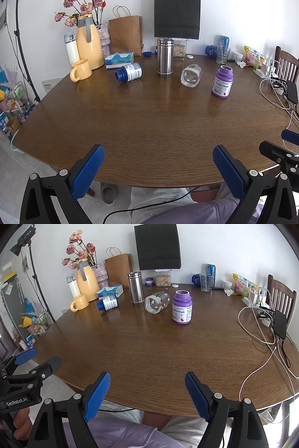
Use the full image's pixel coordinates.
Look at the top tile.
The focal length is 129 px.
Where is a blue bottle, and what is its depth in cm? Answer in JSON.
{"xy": [129, 73], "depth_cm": 43.9}
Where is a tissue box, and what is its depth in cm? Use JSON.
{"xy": [118, 60], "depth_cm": 55.8}
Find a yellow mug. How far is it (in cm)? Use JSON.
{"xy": [81, 73], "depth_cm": 49.4}
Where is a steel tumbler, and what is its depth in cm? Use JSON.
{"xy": [165, 58], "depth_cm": 45.2}
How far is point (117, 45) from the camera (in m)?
0.722
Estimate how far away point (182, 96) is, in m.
0.396
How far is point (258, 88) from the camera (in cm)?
46.4
